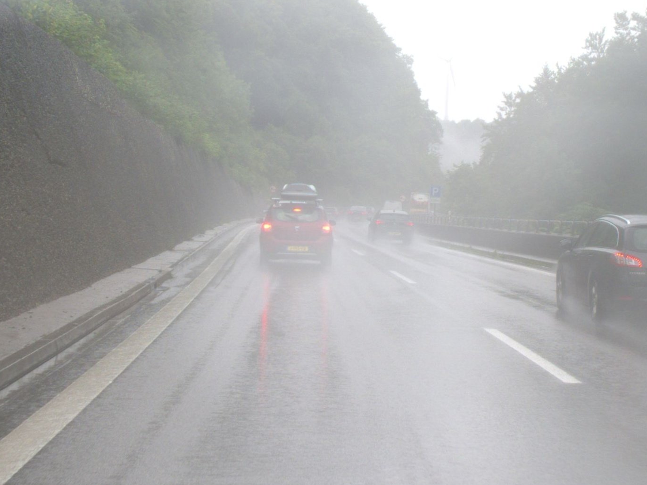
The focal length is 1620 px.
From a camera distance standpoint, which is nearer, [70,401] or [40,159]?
[70,401]

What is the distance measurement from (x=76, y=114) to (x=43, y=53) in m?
2.09

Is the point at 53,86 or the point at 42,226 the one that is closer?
the point at 42,226

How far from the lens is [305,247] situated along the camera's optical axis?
36.9 metres

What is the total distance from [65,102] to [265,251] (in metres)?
11.5

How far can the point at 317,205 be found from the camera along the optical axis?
3730cm

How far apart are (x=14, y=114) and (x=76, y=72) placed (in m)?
8.13

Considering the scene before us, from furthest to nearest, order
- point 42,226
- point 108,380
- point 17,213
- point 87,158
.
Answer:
point 87,158
point 42,226
point 17,213
point 108,380

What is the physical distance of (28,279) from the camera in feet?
60.9

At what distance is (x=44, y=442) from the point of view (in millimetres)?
10103

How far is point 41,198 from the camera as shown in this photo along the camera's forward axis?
20.9m

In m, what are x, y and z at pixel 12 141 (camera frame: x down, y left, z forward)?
(-1.24, 3.86, 20.10)

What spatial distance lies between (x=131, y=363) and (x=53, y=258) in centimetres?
575

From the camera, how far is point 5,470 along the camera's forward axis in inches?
359

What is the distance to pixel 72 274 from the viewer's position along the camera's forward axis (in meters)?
21.9

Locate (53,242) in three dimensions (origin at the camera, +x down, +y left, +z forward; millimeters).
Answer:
(-3, 3486, 20926)

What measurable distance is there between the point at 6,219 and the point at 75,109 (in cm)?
885

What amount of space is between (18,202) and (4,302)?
7.76 ft

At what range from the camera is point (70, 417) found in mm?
11310

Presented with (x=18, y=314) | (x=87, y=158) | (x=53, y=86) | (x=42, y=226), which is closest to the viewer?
(x=18, y=314)

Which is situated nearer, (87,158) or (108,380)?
(108,380)

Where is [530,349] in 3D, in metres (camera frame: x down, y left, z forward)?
(1.12, -2.17, 16.96)

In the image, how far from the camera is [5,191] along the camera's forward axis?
18645 mm
